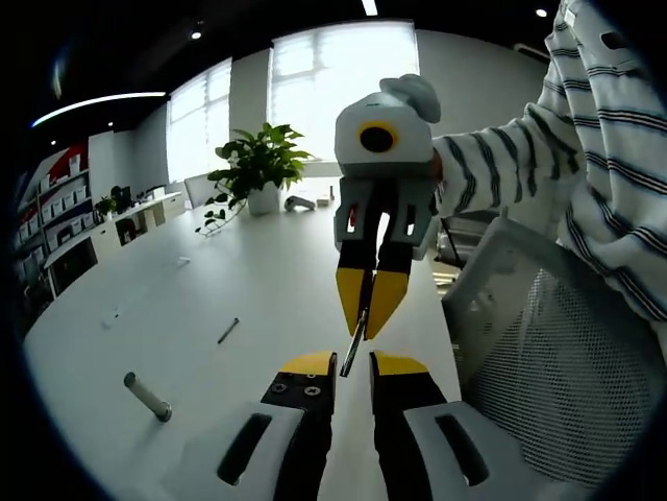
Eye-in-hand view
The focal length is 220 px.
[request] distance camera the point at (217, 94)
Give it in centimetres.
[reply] 215.9 cm or so.
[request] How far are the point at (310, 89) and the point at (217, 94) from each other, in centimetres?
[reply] They're about 159.1 cm apart.
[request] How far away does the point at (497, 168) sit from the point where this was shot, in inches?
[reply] 8.5 in or so.
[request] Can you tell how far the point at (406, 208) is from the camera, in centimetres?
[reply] Around 16.2 cm.
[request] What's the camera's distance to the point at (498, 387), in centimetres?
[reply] The point at (498, 387) sits about 16.9 cm away.
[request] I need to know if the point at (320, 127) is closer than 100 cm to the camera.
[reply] no
